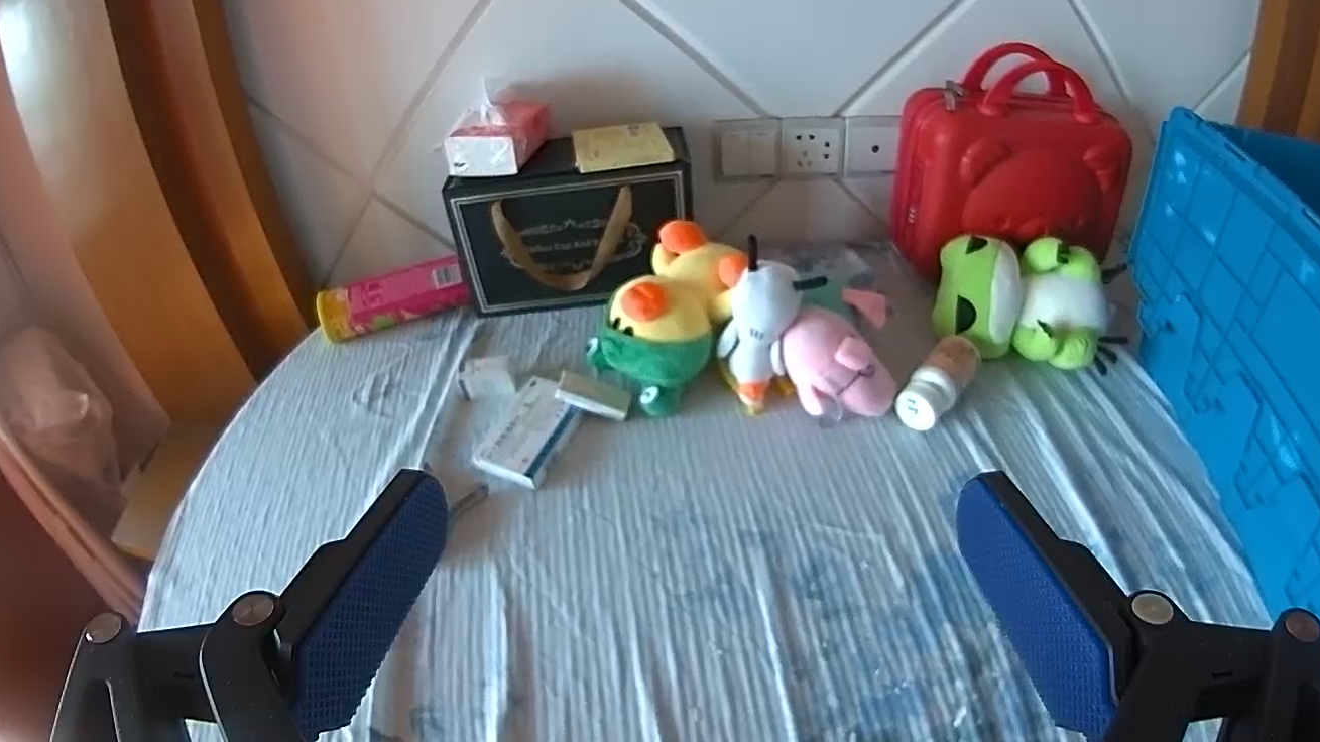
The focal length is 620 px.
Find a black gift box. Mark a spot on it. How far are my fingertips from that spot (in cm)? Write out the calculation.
Where the fingertips would meet: pixel (706, 456), depth ≈ 13.1 cm
Black gift box: pixel (527, 235), depth ≈ 68.3 cm
Ahead = object depth - fingertip depth = 68.3 - 13.1 = 55.2 cm
Right of the fingertips ≈ -20.3 cm
Down from the fingertips ≈ -10.1 cm
Straight-line distance = sqrt(ahead^2 + right^2 + down^2) = sqrt(55.2^2 + (-20.3)^2 + (-10.1)^2) = 59.7 cm
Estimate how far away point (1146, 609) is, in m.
0.065
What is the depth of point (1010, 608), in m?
0.087
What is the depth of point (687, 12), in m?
0.675
